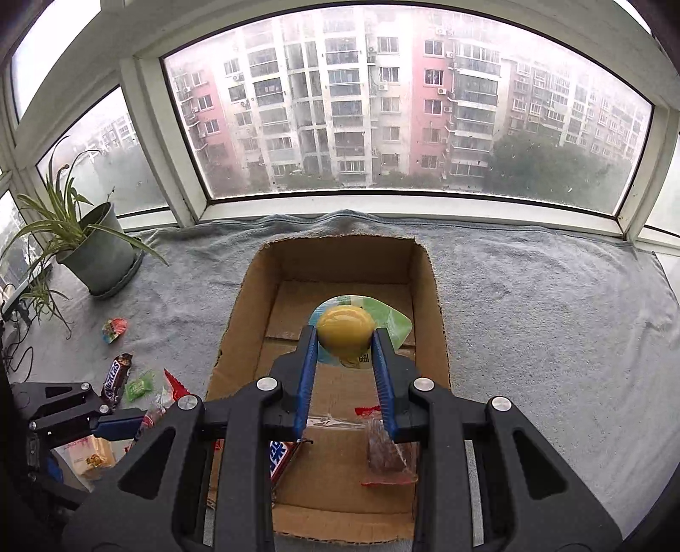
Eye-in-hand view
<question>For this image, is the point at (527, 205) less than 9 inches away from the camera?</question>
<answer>No.</answer>
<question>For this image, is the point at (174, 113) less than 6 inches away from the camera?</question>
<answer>No.</answer>
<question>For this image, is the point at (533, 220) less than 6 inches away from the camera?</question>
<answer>No.</answer>
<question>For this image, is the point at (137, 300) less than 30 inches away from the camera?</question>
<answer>Yes.</answer>
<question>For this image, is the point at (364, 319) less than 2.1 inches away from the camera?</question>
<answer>No.</answer>
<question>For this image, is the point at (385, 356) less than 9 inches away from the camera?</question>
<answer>Yes.</answer>
